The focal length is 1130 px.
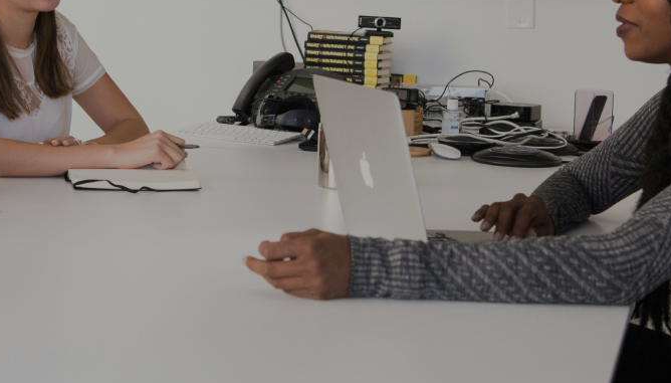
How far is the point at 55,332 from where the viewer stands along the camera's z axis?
1.09 meters

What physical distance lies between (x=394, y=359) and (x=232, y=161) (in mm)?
1311

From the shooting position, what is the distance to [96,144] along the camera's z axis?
2.20 meters

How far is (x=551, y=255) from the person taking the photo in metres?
1.26

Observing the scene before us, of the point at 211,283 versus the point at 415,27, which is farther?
the point at 415,27

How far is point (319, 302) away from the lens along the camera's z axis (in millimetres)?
1244

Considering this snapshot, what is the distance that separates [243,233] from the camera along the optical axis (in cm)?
161

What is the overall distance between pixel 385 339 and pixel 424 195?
0.93 m

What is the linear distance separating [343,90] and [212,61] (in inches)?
94.4

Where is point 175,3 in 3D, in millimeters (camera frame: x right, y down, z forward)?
(-539, -633, 3750)

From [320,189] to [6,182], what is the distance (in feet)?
1.90

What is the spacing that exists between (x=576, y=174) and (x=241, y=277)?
0.71 metres

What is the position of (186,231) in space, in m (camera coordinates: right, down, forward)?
(-0.21, 0.06, 1.61)

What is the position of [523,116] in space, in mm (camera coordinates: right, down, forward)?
(523, -215, 3254)

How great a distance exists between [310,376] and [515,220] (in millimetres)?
755

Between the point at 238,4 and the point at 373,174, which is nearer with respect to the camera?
the point at 373,174

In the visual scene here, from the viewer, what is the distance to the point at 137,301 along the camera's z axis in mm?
1227

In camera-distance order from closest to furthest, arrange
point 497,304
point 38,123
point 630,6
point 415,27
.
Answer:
1. point 497,304
2. point 630,6
3. point 38,123
4. point 415,27

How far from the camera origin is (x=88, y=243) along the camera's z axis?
4.95ft

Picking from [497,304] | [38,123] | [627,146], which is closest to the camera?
[497,304]

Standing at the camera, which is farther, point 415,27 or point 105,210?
point 415,27

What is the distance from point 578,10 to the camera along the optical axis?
11.5 ft

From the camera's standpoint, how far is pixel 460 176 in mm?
2271
